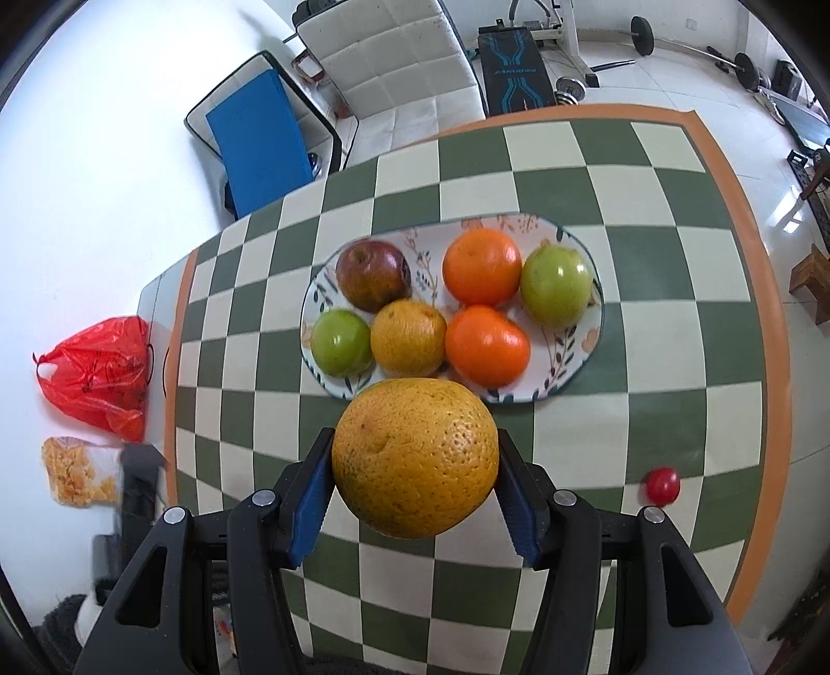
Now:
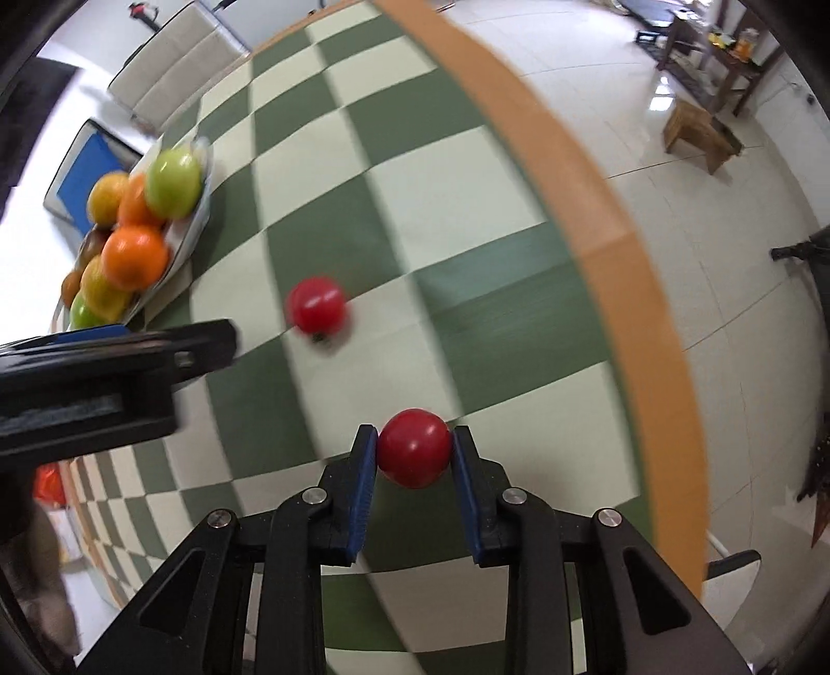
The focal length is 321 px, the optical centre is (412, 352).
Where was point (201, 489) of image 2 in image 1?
[478, 562]
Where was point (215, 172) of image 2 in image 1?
hidden
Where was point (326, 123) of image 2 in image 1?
[683, 311]
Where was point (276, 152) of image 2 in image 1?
[641, 312]
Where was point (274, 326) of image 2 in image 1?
[618, 476]
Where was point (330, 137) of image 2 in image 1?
[685, 332]
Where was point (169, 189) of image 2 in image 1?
[565, 309]
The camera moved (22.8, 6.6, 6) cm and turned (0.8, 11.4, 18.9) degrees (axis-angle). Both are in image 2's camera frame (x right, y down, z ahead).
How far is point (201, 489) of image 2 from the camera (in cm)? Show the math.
Same point in image 1: (478, 562)
Lens distortion: too large to triangulate
Depth ≈ 18.6 cm
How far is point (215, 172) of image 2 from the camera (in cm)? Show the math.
Same point in image 1: hidden, so can't triangulate
Depth ≈ 20.7 cm
